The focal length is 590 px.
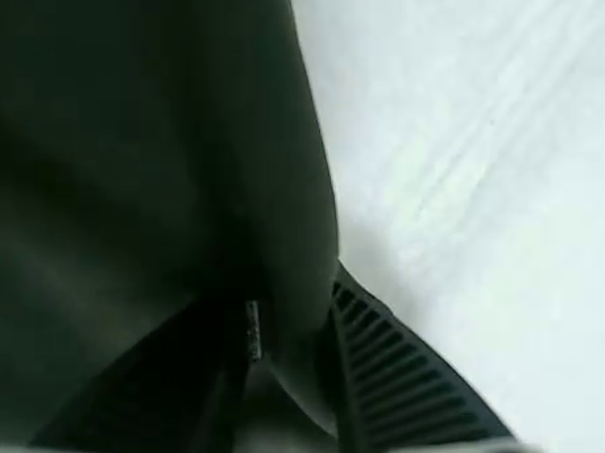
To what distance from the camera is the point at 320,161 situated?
0.441 feet

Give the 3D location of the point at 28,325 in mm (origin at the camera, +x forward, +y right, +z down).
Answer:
(150, -67, 24)

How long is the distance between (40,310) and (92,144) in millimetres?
46

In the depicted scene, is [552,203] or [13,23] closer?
[13,23]

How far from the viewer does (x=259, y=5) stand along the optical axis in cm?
11.7

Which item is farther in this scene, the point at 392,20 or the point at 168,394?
the point at 392,20

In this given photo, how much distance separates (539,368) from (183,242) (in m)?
0.10

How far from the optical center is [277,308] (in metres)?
0.13

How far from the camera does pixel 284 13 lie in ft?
0.39

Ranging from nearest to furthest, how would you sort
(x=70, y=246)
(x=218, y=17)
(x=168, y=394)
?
(x=168, y=394) → (x=218, y=17) → (x=70, y=246)

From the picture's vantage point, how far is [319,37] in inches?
5.12

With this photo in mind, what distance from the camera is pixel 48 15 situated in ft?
0.38

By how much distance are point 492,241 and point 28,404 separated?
12.8cm

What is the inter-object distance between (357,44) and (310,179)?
0.03 m

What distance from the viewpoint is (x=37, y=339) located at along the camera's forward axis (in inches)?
5.97

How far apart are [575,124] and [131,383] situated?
11.2 centimetres

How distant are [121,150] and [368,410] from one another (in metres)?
0.08

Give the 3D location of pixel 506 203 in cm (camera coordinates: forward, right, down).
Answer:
(14.6, 5.1, -0.6)

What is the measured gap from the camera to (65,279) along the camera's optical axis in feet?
0.47

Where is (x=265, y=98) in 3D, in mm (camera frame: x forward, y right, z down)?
(123, -8, -27)

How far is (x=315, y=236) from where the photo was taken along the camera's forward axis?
13.3 centimetres

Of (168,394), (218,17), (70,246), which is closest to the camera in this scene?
(168,394)
